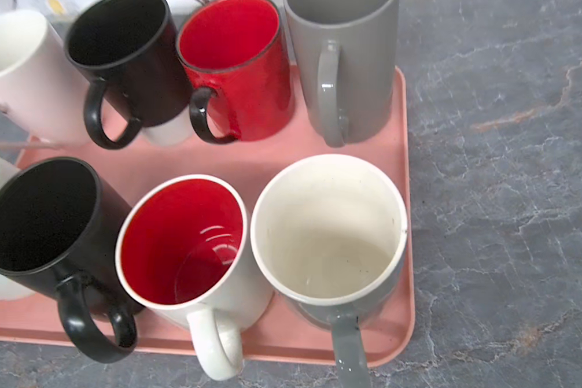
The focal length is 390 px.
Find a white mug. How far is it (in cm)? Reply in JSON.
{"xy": [186, 266], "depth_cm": 29.1}
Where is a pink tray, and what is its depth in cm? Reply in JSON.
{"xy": [282, 338], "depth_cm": 28.1}
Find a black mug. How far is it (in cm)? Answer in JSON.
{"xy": [55, 215], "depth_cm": 28.7}
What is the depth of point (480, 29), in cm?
39.1
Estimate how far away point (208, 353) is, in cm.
22.1
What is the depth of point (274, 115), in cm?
34.8
